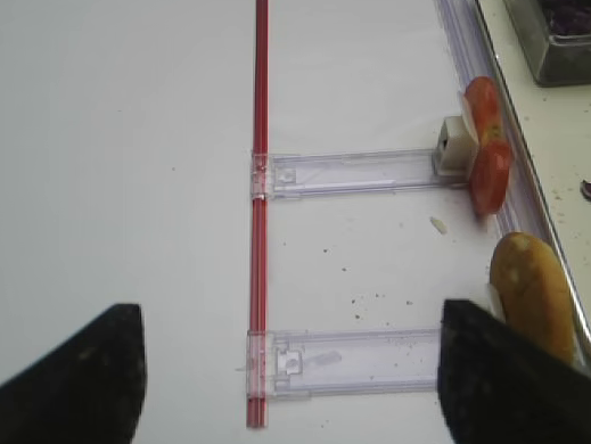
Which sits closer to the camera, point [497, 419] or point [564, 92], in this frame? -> point [497, 419]
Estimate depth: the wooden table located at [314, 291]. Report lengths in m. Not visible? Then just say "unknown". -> unknown
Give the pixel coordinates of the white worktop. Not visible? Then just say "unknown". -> [95, 136]
